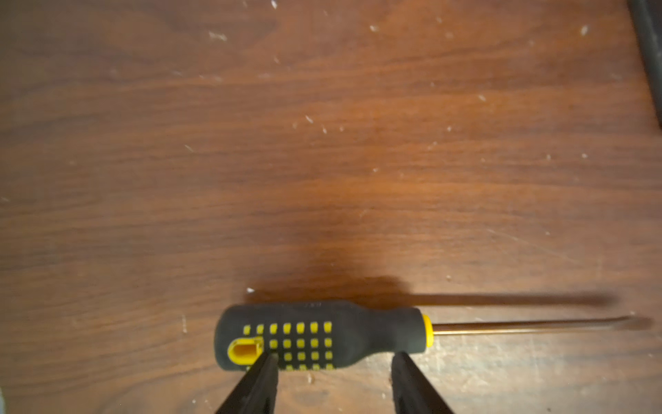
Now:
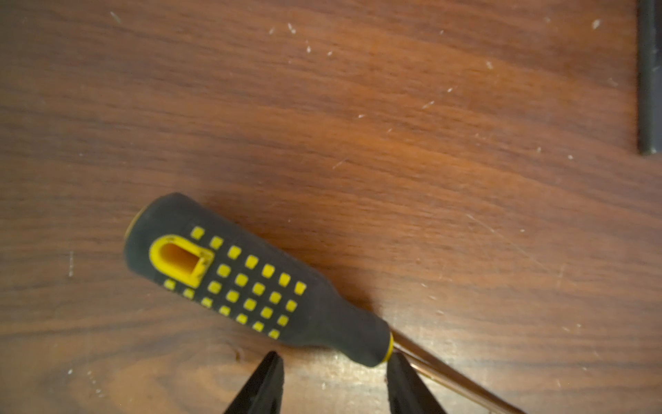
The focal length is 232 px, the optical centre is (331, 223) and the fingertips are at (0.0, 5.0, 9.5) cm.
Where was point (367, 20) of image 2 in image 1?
[366, 94]
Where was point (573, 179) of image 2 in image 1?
[592, 175]
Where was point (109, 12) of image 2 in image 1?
[184, 145]
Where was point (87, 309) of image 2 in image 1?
[199, 354]
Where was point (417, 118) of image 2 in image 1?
[424, 159]
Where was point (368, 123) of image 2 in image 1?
[383, 174]
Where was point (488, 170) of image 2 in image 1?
[500, 187]
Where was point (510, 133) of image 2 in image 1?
[515, 149]
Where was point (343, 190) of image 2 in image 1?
[371, 232]
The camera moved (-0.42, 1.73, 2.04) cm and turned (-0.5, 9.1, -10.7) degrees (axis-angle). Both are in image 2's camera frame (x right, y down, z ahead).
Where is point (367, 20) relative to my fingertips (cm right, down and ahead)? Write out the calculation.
Same point in image 1: (366, 94)
Lens distortion: small
Without the rotation = (366, 94) rotated by (0.5, -9.1, 10.7) degrees = (352, 99)
Disparity in y = 99 − 20 = 79 px
Pixels from centre = 99 − 223 = -124 px
Depth = (focal length × move down − pixels from centre × move ahead) / disparity = (232 × 1.73 − (-124) × 2.04) / 79 = (401.36 − (-252.96)) / 79 = 654.32 / 79 = 8.3 cm
Right of the camera ≈ 1.3 cm
Down from the camera ≈ -6.8 cm
From the fingertips = (right, down, depth) − fingertips = (1.3, -6.8, 8.3) − (0.0, 5.0, 9.5) = (1.3, -11.8, -1.2) cm
Between the fingers? no
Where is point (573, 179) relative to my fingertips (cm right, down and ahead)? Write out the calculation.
Same point in image 1: (592, 175)
Lens distortion: small
Without the rotation = (592, 175) rotated by (0.5, -9.1, 10.7) degrees = (525, 219)
Disparity in x = 525 − 573 = -48 px
Pixels from centre = 525 − 331 = 194 px
Depth = (focal length × move right − pixels from centre × move ahead) / disparity = (232 × (-0.42) − 194 × 2.04) / (-48) = (-97.44 − 395.76) / (-48) = -493.2 / (-48) = 10.3 cm
Right of the camera = (x − centre x) × depth / focal length = (573 − 331) × 10.3 / 232 = 10.7 cm
Down from the camera = (y − centre y) × depth / focal length = (179 − 223) × 10.3 / 232 = -2.0 cm
From the fingertips = (right, down, depth) − fingertips = (10.7, -2.0, 10.3) − (0.0, 5.0, 9.5) = (10.7, -7.0, 0.8) cm
Between the fingers? no
